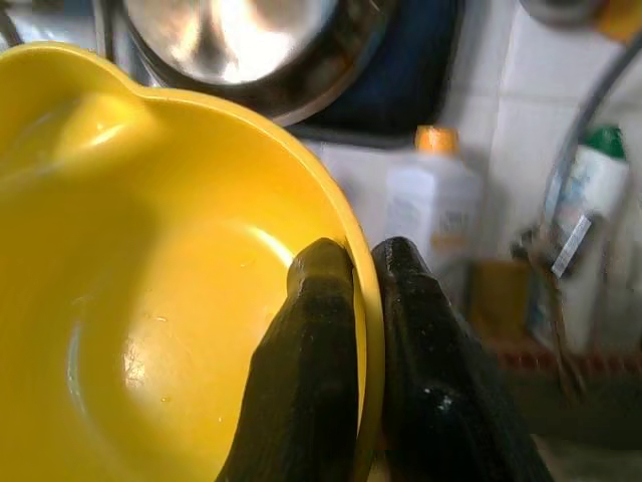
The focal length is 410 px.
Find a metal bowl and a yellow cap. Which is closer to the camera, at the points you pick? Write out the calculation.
Metal bowl: at (282, 57), depth ≈ 35.1 cm
Yellow cap: at (431, 140), depth ≈ 39.0 cm
Compare the depths: 35.1 < 39.0
Answer: metal bowl
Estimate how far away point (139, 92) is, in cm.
10.0
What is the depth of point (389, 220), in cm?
41.3
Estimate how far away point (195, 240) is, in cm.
13.5
